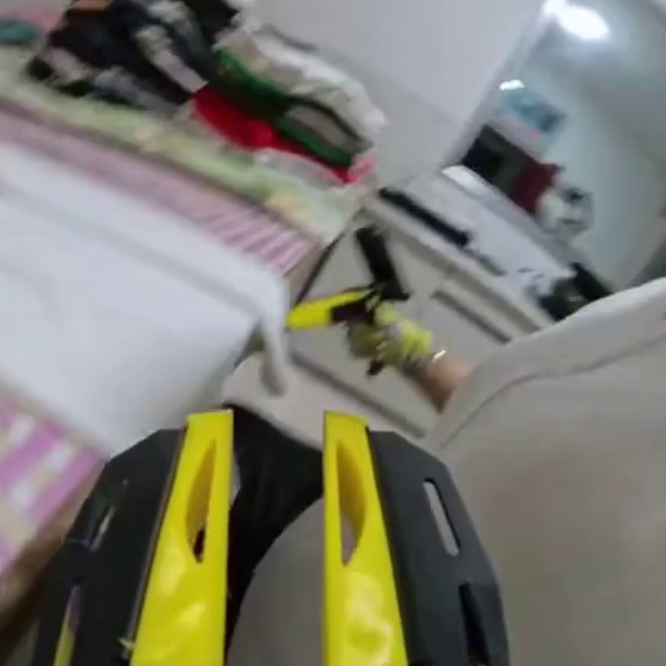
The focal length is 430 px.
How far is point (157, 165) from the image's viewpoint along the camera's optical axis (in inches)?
27.81

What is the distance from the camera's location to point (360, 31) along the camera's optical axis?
1.61m

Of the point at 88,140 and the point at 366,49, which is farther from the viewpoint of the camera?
the point at 366,49

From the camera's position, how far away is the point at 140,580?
63 mm

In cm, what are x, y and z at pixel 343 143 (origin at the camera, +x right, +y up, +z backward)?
(2.8, 40.7, -89.9)

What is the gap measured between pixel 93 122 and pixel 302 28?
4.293 feet

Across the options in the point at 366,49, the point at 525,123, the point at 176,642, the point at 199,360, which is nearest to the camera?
the point at 176,642

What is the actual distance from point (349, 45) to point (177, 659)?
2024mm

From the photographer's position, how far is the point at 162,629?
0.06 meters

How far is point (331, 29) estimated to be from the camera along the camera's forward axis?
1.62 m

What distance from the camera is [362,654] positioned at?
0.184 ft

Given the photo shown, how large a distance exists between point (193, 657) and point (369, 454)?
0.06 m

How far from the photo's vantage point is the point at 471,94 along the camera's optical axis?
65.12 inches

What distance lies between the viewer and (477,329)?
5.086 ft

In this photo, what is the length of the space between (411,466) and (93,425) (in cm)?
18.3

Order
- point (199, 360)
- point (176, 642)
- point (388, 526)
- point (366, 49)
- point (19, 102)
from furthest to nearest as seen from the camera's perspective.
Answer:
point (366, 49) → point (19, 102) → point (199, 360) → point (388, 526) → point (176, 642)

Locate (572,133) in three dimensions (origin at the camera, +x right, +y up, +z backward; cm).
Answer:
(196.8, 170.1, -314.2)

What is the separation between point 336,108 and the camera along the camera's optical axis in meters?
0.80

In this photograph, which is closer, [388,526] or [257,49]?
[388,526]

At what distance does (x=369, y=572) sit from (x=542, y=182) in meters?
3.65

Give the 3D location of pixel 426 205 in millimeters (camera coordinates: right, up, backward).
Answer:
(347, 476, -1575)

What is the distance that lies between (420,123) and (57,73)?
138.2 centimetres

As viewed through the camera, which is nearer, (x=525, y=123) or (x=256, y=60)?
(x=256, y=60)
